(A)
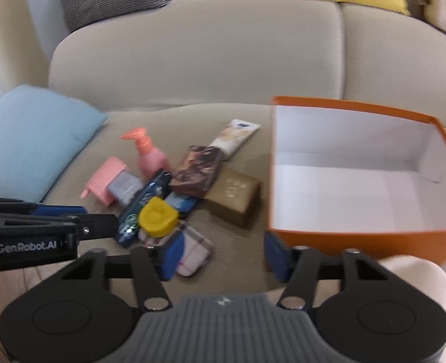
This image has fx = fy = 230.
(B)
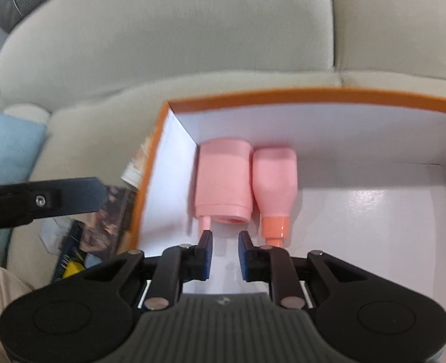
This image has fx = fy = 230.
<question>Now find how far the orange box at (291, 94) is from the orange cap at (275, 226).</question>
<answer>About 0.105 metres</answer>
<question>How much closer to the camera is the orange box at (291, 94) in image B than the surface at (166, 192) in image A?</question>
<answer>0.219 metres</answer>
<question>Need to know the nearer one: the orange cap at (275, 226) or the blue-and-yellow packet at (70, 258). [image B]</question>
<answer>The orange cap</answer>
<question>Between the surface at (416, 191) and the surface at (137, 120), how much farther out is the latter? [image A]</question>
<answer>About 0.256 metres</answer>
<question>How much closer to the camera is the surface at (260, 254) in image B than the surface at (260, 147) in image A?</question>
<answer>0.343 metres</answer>
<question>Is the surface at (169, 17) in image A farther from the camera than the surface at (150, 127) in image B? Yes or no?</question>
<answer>Yes</answer>
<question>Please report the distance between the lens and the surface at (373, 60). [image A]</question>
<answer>About 0.464 metres</answer>
